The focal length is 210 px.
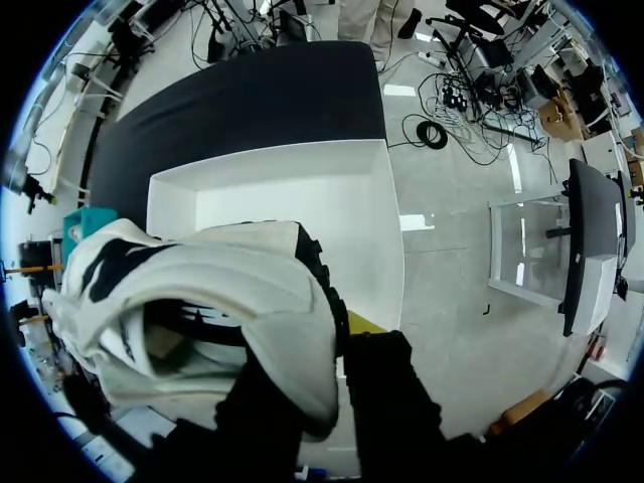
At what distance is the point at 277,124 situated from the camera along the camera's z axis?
15.11 inches

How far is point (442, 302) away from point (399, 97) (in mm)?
1336

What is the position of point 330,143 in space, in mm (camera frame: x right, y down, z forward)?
(4, -112, 238)

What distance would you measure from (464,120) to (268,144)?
1389mm

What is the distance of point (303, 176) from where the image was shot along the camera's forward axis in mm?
371

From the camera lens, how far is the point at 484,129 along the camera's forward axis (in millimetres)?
1048

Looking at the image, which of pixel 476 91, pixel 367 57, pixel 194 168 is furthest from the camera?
pixel 476 91

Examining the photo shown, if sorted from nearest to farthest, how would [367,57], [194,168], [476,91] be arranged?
[194,168], [367,57], [476,91]

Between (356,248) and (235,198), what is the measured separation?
0.254m

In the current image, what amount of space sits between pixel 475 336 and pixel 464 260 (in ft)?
1.962

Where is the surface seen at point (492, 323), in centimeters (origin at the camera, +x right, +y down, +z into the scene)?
(119.9, 62.9, 108.7)

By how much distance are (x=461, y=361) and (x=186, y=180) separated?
1784 mm

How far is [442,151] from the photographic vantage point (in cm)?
109.8

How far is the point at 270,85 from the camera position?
38.5cm

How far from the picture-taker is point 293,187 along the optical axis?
38.3 cm

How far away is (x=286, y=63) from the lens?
0.381 meters

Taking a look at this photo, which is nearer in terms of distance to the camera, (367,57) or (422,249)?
(367,57)

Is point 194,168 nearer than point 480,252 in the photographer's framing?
Yes

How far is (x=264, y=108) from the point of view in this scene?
0.386 metres

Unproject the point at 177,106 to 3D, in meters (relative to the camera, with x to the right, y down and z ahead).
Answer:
(-0.429, -0.375, 0.407)

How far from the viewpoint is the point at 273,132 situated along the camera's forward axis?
0.384 metres

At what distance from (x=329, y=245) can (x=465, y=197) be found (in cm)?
114.2

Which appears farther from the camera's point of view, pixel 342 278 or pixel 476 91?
pixel 476 91
